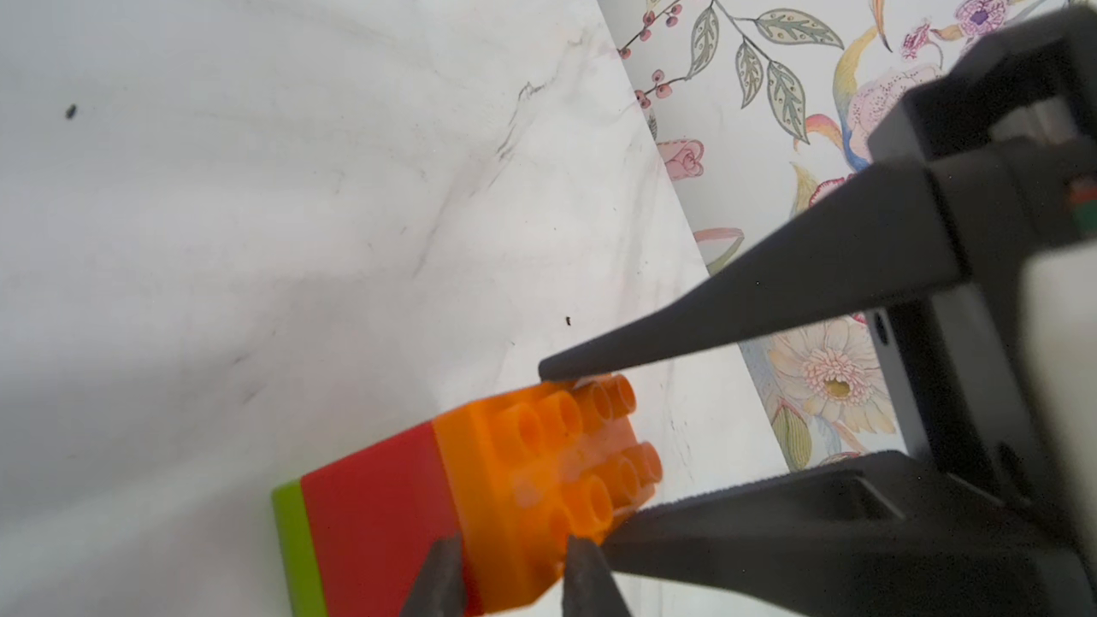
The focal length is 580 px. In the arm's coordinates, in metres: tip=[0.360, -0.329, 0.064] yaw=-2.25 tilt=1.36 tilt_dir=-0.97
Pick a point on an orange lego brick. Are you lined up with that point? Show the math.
Orange lego brick: pixel (548, 466)
Going straight down, the gripper lands at: (362, 608)
Offset right in the image ≈ -0.001 m
Offset up in the image ≈ 0.014 m
Image right, in the arm's axes = (cos(yaw), sin(yaw)) = (cos(-2.25), sin(-2.25)) = (-0.628, -0.778)
Image up, in the arm's axes = (-sin(yaw), cos(yaw)) = (0.778, -0.628)
Move = offset right × image right + offset up × image up = -0.001 × (-0.628, -0.778) + 0.014 × (0.778, -0.628) = (0.012, -0.008) m
New position = tip + move = (0.360, -0.329) + (0.012, -0.008) = (0.372, -0.337) m
Distance to move = √(0.012² + (-0.008)²) = 0.014 m
Lined up (within 0.02 m)? 0.014 < 0.02, so yes
